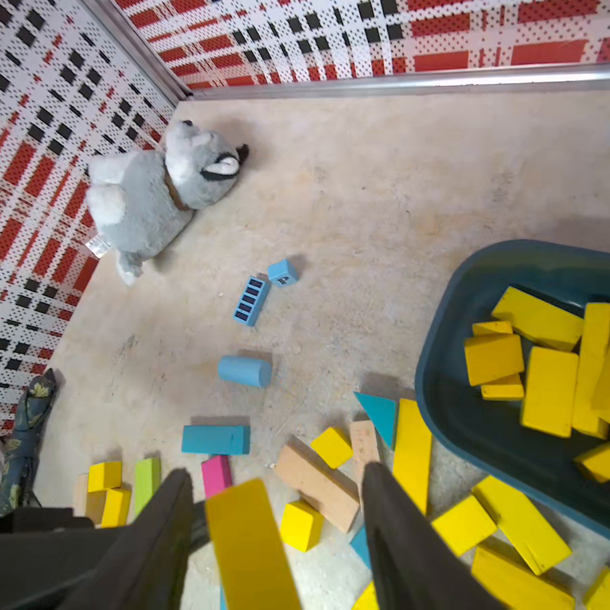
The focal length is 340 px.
The yellow block @ (552, 327) is how far from the camera, in inches? A rough figure will do.

Somewhere near 11 inches.

Determine whether the yellow block @ (552, 327) is narrower than 0.5 inches.

No

What's the distance from my viewpoint to the light blue cylinder, in inches? A rough figure will do.

It's roughly 15 inches from the lens.

